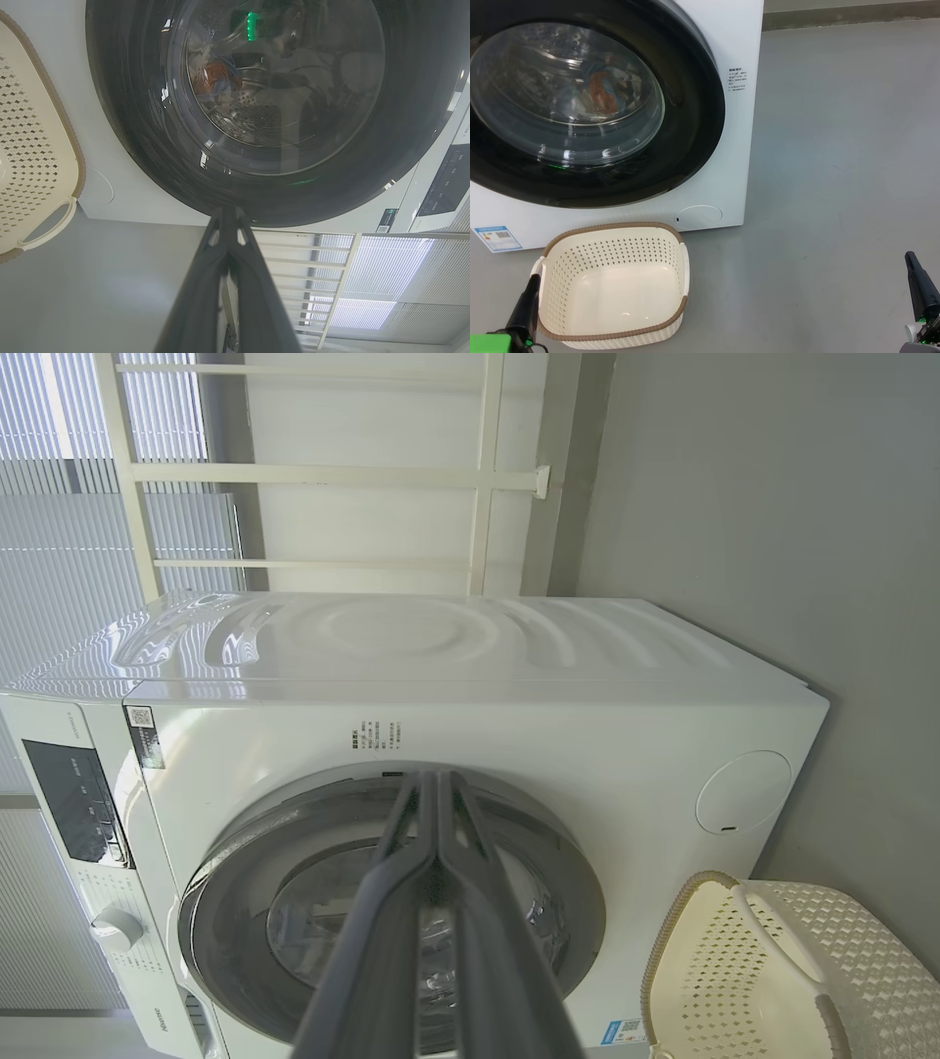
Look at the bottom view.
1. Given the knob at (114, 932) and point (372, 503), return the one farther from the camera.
Point (372, 503)
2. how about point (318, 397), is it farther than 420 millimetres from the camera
Yes
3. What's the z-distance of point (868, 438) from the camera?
About 474 millimetres
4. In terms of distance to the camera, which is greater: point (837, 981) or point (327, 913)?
Point (327, 913)
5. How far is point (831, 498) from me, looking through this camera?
About 519 millimetres
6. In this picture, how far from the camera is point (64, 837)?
About 458 millimetres
